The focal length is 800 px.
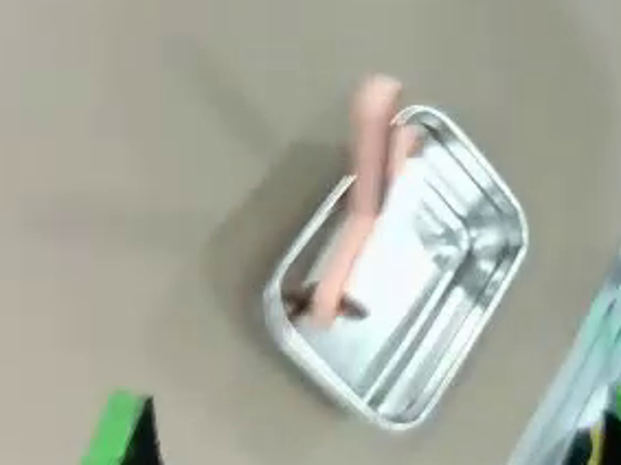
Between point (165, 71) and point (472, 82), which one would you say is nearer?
point (165, 71)

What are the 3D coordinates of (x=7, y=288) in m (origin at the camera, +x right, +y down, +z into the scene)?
(-0.159, 0.030, 0.397)

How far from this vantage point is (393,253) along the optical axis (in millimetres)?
527

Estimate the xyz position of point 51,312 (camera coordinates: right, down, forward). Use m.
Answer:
(-0.138, 0.043, 0.408)

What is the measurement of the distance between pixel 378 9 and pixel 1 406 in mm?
365

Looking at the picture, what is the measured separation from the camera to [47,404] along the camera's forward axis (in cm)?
39.8

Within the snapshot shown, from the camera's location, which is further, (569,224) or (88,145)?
(569,224)

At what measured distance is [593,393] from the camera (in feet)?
2.700

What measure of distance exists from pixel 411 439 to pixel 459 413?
4.5 centimetres

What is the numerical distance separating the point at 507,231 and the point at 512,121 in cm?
12.0

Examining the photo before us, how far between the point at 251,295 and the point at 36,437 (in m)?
0.151

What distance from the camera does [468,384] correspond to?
0.543m

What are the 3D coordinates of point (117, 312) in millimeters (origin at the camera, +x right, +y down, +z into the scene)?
(-106, 44, 426)

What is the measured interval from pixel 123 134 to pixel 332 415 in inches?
8.26

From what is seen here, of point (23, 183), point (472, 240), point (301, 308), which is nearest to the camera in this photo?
point (23, 183)

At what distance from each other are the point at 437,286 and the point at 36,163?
0.276m

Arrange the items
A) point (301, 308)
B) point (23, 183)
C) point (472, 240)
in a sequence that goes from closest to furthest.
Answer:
point (23, 183) → point (301, 308) → point (472, 240)

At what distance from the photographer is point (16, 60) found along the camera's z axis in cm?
41.6

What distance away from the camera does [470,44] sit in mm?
595

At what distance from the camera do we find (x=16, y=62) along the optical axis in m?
0.416

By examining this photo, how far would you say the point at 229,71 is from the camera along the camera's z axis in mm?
485

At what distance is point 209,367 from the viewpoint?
1.474 ft
